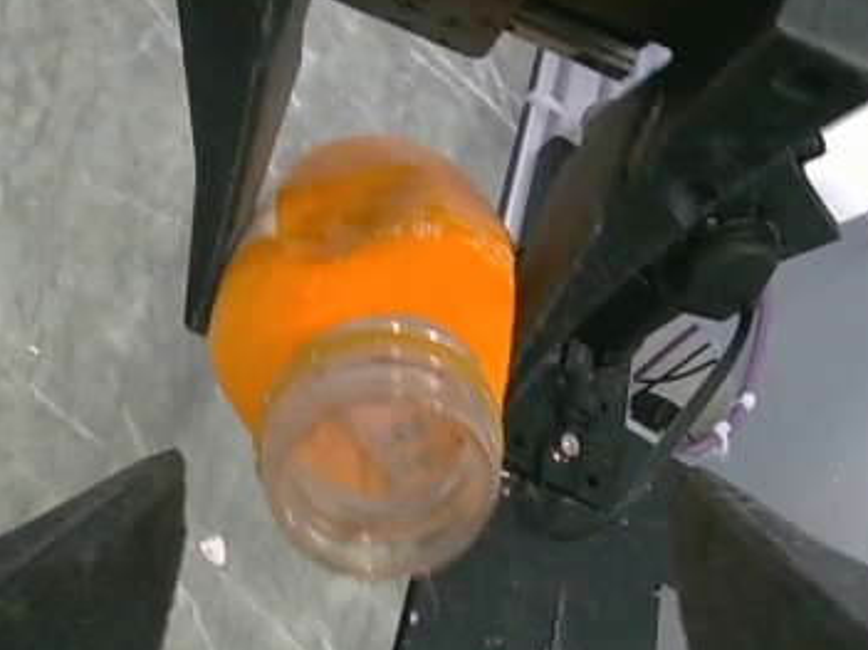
teleop here, will the bottle located at (362, 315) fit between the pads at 3.1 cm open? Return a boolean. Answer: False
What's the camera's distance to the bottle located at (362, 315)? No need to be exact. Tell me briefly. Answer: Roughly 16 cm.
